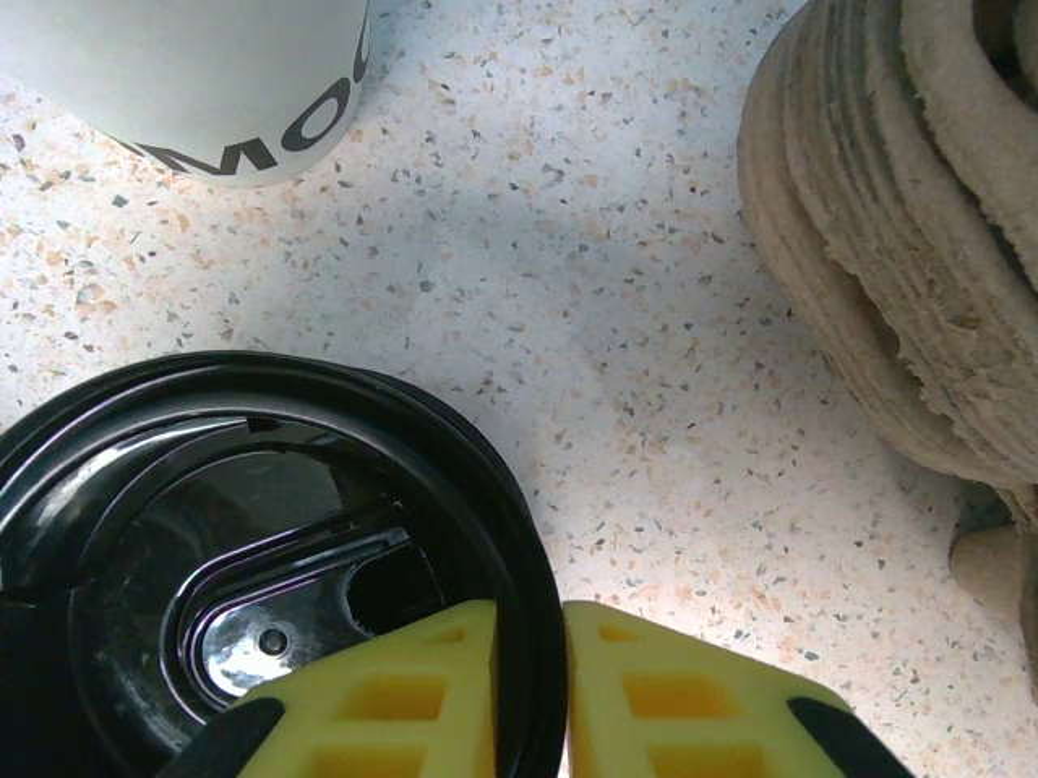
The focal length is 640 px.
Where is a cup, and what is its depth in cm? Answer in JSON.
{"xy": [232, 93], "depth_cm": 10.4}
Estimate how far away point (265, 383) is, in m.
0.085
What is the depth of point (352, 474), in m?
0.102
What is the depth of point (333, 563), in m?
0.102
